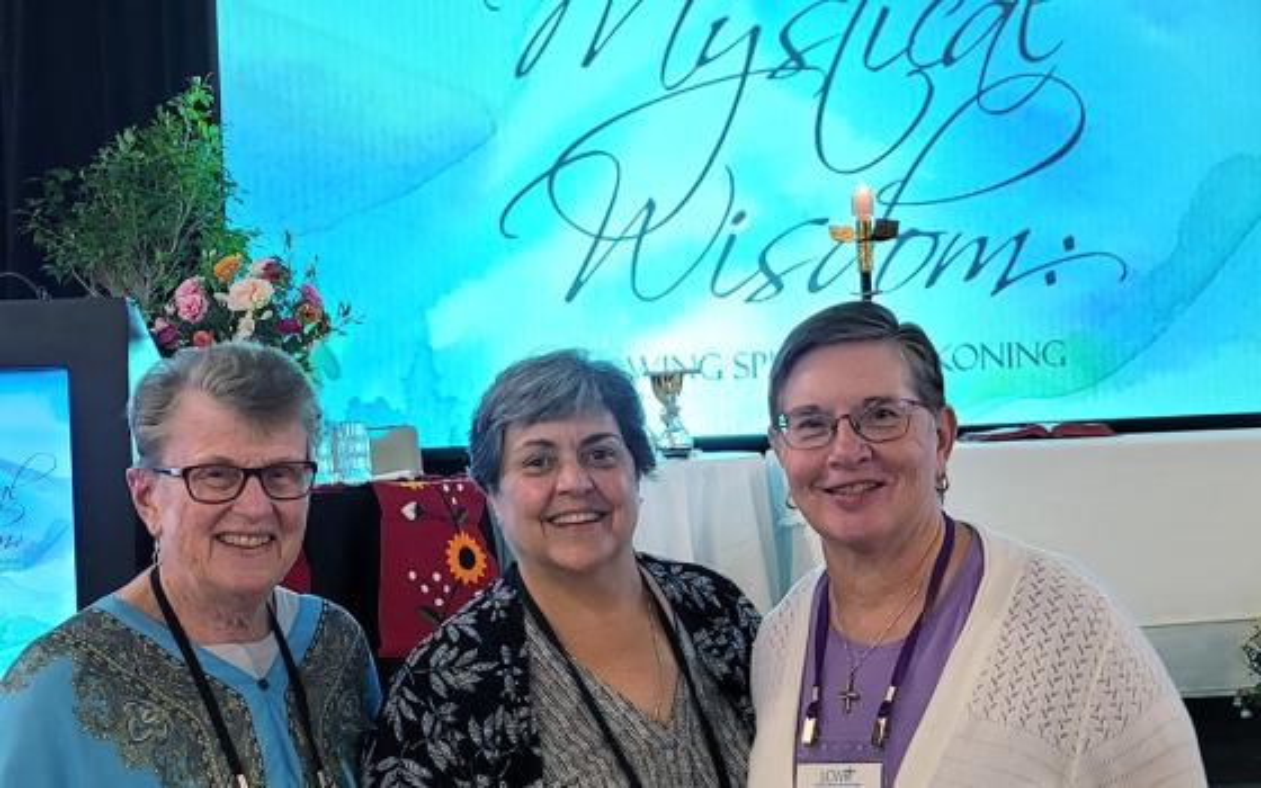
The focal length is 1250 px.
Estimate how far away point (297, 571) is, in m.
2.889
